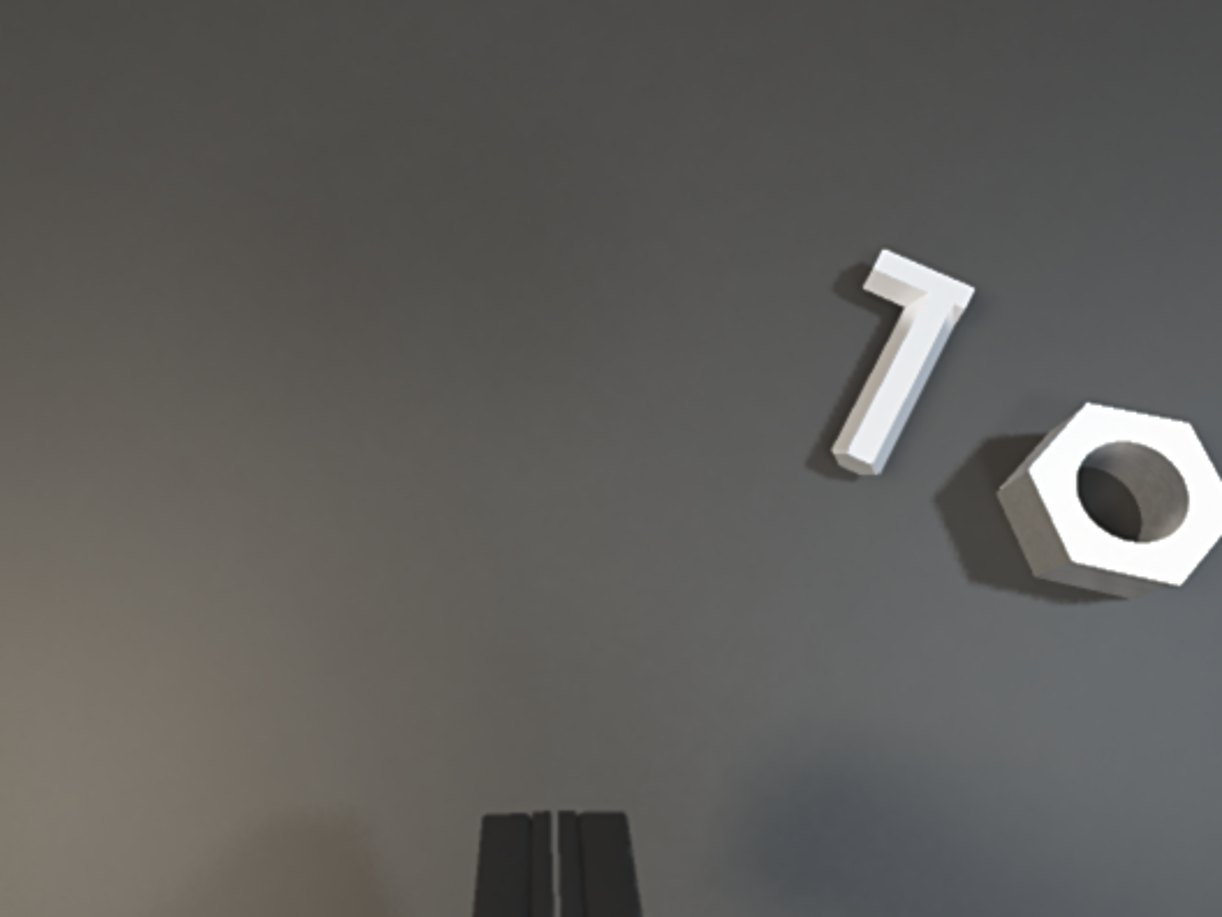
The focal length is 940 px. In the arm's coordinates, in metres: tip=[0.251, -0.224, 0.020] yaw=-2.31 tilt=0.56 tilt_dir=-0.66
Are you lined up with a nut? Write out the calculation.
Nut: pixel (1151, 478)
Going straight down, the gripper lands at: (570, 855)
Offset right in the picture ~ 0.095 m
Offset up in the picture ~ 0.054 m
Picture right, in the arm's axes = (cos(yaw), sin(yaw)) = (cos(-2.31), sin(-2.31)) = (-0.674, -0.739)
Picture up, in the arm's axes = (-sin(yaw), cos(yaw)) = (0.739, -0.674)
Move = offset right * picture right + offset up * picture up = 0.095 * (-0.674, -0.739) + 0.054 * (0.739, -0.674) = (-0.024, -0.107) m
Goal = tip + move = (0.251, -0.224) + (-0.024, -0.107) = (0.227, -0.331) m
Length of the move = sqrt((-0.024)**2 + (-0.107)**2) = 0.110 m
Lined up (within 0.02 m)? 0.110 >= 0.02, so no
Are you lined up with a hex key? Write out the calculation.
Hex key: pixel (899, 357)
Going straight down, the gripper lands at: (570, 855)
Offset right in the picture ~ 0.059 m
Offset up in the picture ~ 0.077 m
Picture right, in the arm's axes = (cos(yaw), sin(yaw)) = (cos(-2.31), sin(-2.31)) = (-0.674, -0.739)
Picture up, in the arm's axes = (-sin(yaw), cos(yaw)) = (0.739, -0.674)
Move = offset right * picture right + offset up * picture up = 0.059 * (-0.674, -0.739) + 0.077 * (0.739, -0.674) = (0.017, -0.095) m
Goal = tip + move = (0.251, -0.224) + (0.017, -0.095) = (0.268, -0.319) m
Length of the move = sqrt(0.017**2 + (-0.095)**2) = 0.097 m
Lined up (within 0.02 m)? 0.097 >= 0.02, so no
